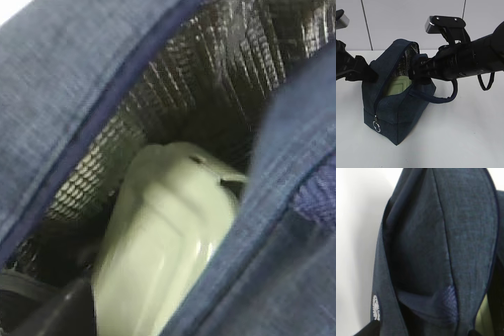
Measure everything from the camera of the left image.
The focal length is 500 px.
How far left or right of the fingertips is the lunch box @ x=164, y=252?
Estimate: 2.3 cm to the left.
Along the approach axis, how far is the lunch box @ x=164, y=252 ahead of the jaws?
6.8 cm.
